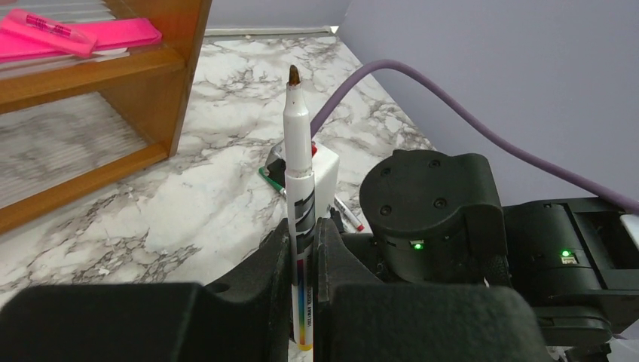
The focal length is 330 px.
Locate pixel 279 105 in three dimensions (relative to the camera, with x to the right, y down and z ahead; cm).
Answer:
(-7.4, -13.6, 55.9)

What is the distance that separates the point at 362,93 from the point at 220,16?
0.317 meters

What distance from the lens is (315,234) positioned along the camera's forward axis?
0.392ft

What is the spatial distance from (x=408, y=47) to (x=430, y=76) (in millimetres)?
86

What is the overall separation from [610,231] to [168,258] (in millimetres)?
369

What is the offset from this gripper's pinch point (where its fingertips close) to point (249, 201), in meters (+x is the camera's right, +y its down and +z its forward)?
(-0.088, 0.003, 0.278)

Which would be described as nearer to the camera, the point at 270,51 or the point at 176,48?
the point at 176,48

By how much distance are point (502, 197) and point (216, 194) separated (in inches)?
23.75

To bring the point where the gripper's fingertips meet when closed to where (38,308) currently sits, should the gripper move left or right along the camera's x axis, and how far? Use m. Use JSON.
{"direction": "left", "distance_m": 0.022}

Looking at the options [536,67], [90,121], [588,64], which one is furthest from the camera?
[536,67]

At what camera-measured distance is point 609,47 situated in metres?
0.524

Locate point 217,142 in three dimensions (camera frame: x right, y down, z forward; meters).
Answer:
(-0.146, -0.059, 0.454)

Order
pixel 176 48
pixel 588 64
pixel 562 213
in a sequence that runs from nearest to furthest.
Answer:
pixel 562 213
pixel 176 48
pixel 588 64

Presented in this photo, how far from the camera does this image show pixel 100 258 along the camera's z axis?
31.3cm

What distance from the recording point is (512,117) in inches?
25.49

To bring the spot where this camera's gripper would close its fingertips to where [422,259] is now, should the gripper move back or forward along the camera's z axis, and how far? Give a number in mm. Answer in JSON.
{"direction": "forward", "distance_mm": 25}

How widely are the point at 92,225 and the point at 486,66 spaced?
2.312ft

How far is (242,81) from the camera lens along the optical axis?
54.6 centimetres

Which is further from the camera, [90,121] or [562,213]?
[90,121]

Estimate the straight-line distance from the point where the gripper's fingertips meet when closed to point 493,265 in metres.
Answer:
0.112

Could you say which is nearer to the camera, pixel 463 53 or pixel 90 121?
pixel 90 121

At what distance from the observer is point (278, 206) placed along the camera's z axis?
44.5 centimetres

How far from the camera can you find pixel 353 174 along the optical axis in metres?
0.551

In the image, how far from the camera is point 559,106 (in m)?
0.592

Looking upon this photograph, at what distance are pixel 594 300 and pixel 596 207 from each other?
5.9 centimetres

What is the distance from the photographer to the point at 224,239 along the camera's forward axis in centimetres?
38.4

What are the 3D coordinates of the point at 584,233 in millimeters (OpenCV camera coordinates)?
(155, 29, 191)
